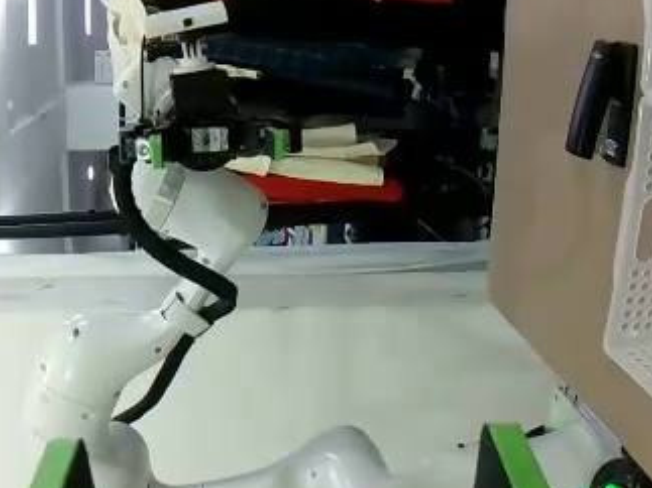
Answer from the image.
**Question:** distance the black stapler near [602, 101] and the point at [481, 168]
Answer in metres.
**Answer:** 2.240 metres.

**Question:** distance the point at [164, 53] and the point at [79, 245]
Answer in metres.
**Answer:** 1.592 metres.

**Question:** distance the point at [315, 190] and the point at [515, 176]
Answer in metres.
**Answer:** 1.132 metres.

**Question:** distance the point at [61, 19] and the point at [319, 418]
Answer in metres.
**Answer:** 4.005 metres.

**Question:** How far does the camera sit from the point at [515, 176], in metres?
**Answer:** 0.885 metres.

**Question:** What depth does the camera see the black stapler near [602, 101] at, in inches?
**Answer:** 25.0 inches.

